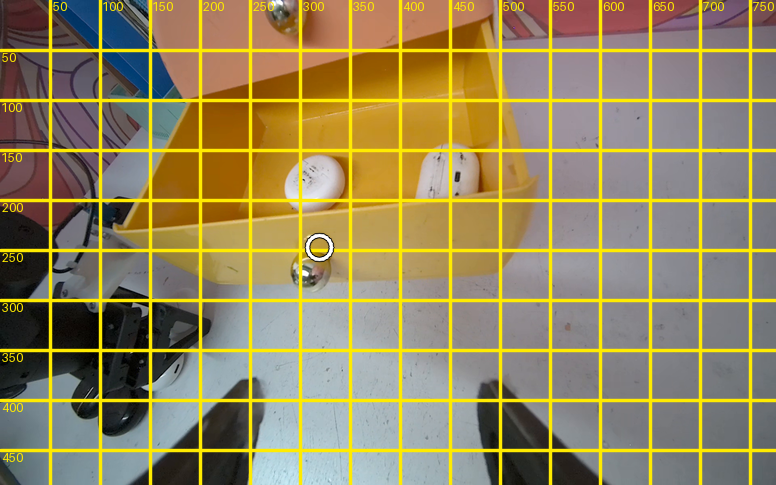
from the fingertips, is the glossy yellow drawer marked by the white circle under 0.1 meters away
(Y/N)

Y

